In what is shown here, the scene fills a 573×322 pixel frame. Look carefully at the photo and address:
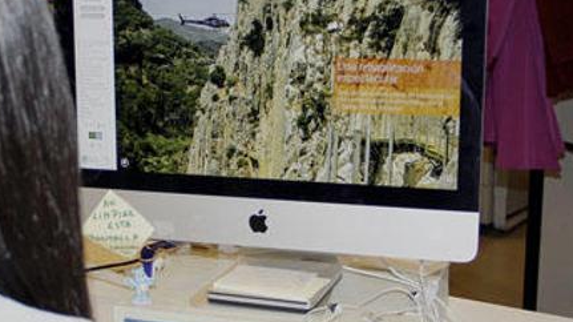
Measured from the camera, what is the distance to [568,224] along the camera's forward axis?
3.26 meters

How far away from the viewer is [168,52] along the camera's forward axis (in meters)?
1.53

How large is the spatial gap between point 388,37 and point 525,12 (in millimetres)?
1586

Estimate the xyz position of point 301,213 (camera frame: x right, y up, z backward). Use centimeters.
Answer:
(2, -7, -151)

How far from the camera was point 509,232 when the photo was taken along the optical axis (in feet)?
15.6

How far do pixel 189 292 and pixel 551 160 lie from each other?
1.64 m

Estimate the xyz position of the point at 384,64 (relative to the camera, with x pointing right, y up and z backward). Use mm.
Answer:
(122, 120, -1460)

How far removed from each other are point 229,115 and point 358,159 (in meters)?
0.18

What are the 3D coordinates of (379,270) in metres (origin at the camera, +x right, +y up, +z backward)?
(0.13, -0.15, -1.63)

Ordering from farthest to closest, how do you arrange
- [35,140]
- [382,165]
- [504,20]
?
[504,20] > [382,165] > [35,140]

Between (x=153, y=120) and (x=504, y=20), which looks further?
(x=504, y=20)

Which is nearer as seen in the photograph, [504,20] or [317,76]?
[317,76]

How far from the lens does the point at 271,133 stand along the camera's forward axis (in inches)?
59.4

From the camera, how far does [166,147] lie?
5.12 ft

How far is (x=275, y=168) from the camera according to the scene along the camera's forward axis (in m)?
1.52

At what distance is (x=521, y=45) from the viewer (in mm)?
2966

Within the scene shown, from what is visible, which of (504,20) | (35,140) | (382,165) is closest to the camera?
(35,140)

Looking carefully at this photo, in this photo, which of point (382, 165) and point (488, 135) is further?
point (488, 135)

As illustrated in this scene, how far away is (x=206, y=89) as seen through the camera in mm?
1528

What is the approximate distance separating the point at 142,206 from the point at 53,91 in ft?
2.74

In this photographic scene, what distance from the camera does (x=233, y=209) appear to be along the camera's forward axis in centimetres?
154

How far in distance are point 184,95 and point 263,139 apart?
125 mm

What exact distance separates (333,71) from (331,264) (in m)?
0.29
